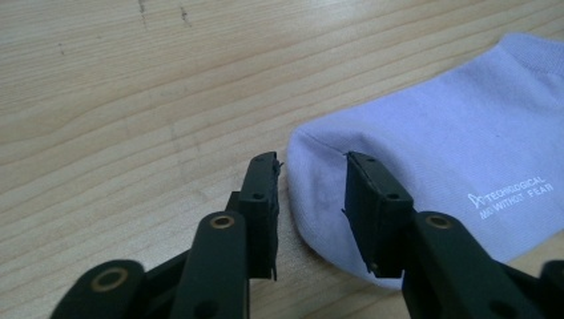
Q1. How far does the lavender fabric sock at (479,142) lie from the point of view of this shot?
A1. About 12.9 centimeters.

